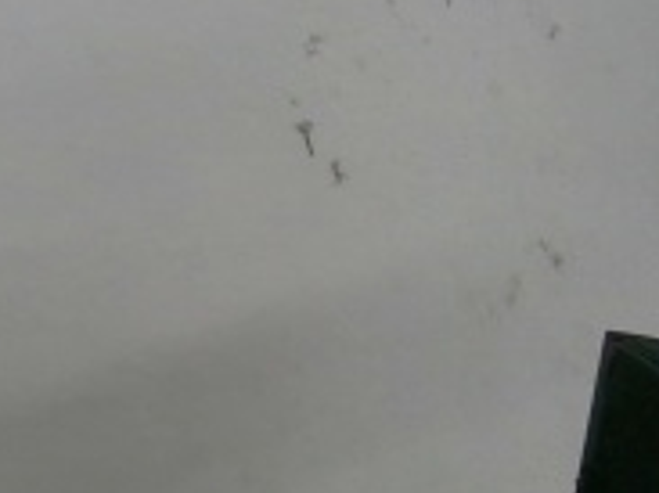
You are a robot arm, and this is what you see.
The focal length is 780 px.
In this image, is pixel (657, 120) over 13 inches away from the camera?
no
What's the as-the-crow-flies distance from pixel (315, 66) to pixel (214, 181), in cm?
3.5 centimeters
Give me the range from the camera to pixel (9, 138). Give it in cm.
14.6 centimeters
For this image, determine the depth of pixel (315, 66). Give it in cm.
17.4 centimeters
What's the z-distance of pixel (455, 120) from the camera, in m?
0.183 meters
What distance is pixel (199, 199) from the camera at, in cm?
15.8 centimeters
